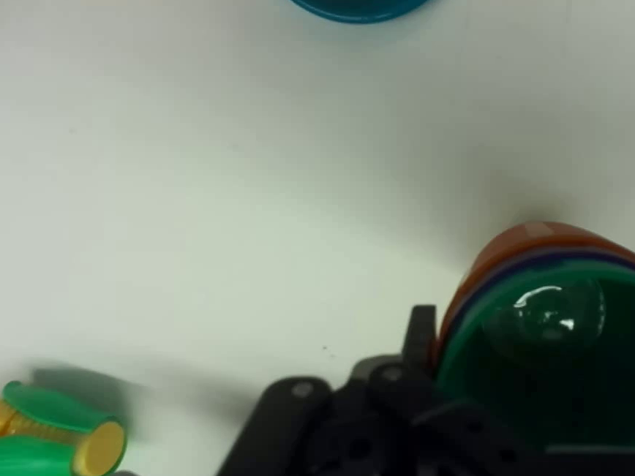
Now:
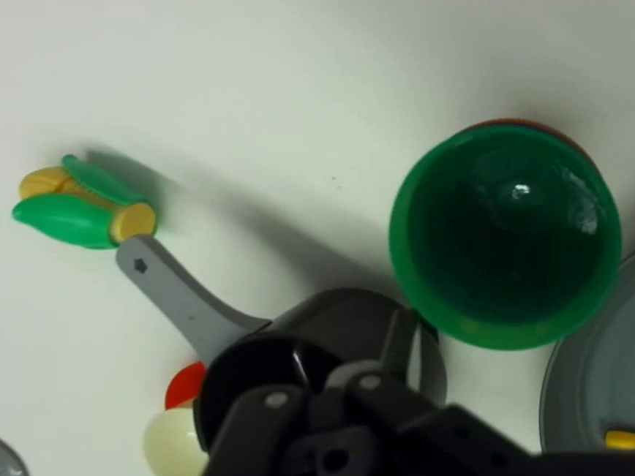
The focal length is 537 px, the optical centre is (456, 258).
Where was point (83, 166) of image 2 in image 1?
[31, 392]
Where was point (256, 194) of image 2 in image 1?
[238, 380]
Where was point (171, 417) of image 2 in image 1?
out of view
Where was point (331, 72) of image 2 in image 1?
[306, 240]
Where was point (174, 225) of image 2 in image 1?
[145, 435]
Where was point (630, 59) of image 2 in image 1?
[613, 177]
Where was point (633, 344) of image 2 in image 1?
out of view
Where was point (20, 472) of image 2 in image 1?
out of view
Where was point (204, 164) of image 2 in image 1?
[174, 360]
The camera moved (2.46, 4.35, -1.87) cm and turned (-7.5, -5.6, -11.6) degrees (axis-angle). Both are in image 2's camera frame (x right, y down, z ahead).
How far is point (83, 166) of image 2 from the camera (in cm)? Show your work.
In image 1: (31, 392)
Lens distortion: small
With the camera's turn undone = (31, 392) rotated by (7.5, 5.6, 11.6) degrees = (105, 238)
Disparity in y = 238 - 166 = 72 px
Pixels from centre = 238 - 258 = -20 px
Depth = (focal length × move down - pixels from centre × move ahead) / disparity = (537 × 4.35 - (-20) × (-1.87)) / 72 = (2335.95 - 37.4) / 72 = 2298.55 / 72 = 31.9 cm
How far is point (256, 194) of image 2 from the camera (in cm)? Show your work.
In image 1: (238, 380)
Lens distortion: small
With the camera's turn undone = (238, 380) rotated by (7.5, 5.6, 11.6) degrees = (288, 267)
Disparity in y = 267 - 194 = 73 px
Pixels from centre = 267 - 258 = 9 px
Depth = (focal length × move down - pixels from centre × move ahead) / disparity = (537 × 4.35 - 9 × (-1.87)) / 73 = (2335.95 - (-16.83)) / 73 = 2352.78 / 73 = 32.2 cm
